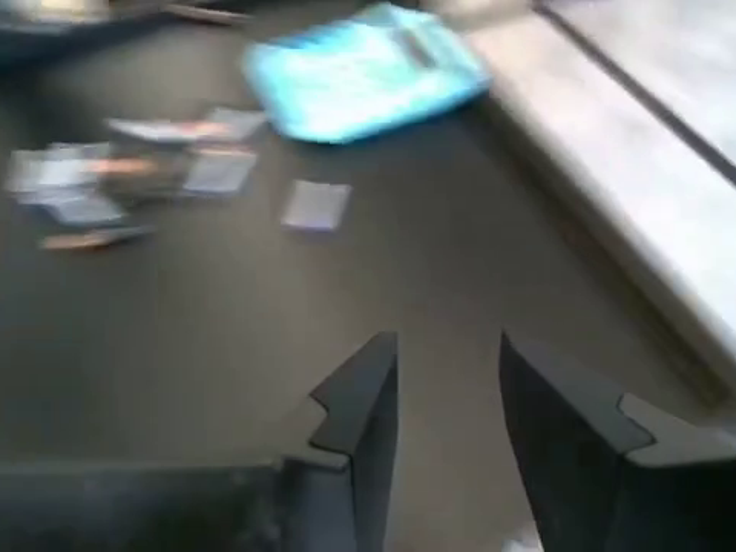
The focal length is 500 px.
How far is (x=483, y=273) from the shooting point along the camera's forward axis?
35.2 cm

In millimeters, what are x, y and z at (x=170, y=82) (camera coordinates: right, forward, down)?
(-175, 455, -173)

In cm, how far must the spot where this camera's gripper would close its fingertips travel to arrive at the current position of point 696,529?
6.5

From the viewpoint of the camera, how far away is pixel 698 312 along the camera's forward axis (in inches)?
12.57

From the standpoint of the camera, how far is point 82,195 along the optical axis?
0.39 m

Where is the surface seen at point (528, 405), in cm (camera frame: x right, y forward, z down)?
(2.8, 8.5, 2.3)

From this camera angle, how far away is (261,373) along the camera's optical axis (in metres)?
0.32

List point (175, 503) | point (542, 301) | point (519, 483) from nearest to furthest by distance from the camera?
point (175, 503) < point (519, 483) < point (542, 301)

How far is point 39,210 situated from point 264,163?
0.17m

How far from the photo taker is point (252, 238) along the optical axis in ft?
1.21

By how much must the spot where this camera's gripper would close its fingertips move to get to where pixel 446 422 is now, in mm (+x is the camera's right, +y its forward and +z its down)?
(30, 189, 70)

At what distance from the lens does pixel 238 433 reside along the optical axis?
0.30 metres

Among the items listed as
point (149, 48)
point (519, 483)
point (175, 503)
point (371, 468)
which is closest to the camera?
point (175, 503)

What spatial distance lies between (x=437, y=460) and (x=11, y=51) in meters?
0.50

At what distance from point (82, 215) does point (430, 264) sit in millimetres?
258

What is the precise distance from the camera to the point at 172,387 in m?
0.31

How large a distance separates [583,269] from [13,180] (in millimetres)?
435

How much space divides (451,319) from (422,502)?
11.6 centimetres

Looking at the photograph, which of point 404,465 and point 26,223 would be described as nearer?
point 404,465

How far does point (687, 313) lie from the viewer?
1.050 ft

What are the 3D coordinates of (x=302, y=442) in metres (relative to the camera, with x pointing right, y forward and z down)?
(-0.008, 0.061, 0.020)

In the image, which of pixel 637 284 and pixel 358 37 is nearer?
pixel 637 284

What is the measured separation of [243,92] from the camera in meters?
0.45

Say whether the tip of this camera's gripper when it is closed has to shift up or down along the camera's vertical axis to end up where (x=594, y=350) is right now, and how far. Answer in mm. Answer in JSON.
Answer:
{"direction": "down", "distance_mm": 31}

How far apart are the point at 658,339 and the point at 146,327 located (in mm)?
341

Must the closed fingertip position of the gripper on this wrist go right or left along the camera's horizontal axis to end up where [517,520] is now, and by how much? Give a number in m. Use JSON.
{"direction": "right", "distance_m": 0.065}

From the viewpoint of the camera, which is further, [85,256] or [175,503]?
[85,256]
